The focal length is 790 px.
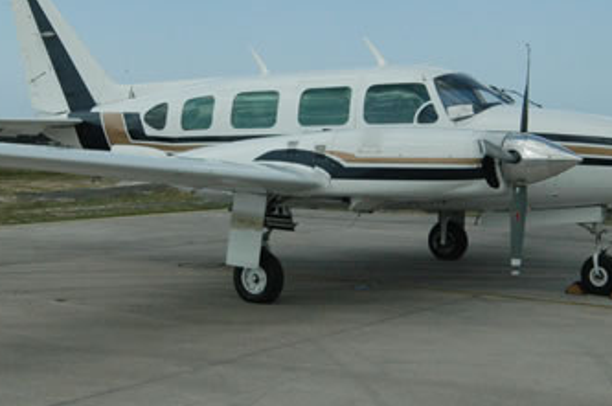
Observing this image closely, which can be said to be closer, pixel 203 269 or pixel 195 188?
pixel 195 188

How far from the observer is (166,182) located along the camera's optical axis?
8621 mm

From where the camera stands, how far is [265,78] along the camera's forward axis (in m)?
11.3

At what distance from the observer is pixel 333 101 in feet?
33.9

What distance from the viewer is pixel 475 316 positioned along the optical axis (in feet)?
28.1

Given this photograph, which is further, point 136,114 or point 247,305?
point 136,114

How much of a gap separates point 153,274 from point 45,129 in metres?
3.24

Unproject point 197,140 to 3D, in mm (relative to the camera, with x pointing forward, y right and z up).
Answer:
(11421, -1584, 912)

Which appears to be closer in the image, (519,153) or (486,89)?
(519,153)

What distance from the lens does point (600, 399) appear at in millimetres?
5663

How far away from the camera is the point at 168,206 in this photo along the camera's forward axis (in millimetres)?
23243

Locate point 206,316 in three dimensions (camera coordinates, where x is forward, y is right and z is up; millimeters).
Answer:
(8646, -1093, -1249)

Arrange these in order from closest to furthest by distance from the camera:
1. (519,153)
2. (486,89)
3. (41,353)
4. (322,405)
(322,405)
(41,353)
(519,153)
(486,89)

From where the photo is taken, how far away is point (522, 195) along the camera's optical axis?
870 centimetres

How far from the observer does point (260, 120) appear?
1092 cm

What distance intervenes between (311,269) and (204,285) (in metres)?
2.01

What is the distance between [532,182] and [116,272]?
6347mm

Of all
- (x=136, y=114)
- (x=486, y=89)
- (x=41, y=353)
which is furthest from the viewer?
(x=136, y=114)

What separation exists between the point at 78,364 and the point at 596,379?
419 cm

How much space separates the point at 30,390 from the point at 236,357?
5.73 feet

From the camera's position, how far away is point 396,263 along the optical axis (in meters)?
12.6

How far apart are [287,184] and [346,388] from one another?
3.13m

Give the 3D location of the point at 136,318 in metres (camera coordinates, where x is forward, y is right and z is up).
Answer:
(8.55, -1.84, -1.26)
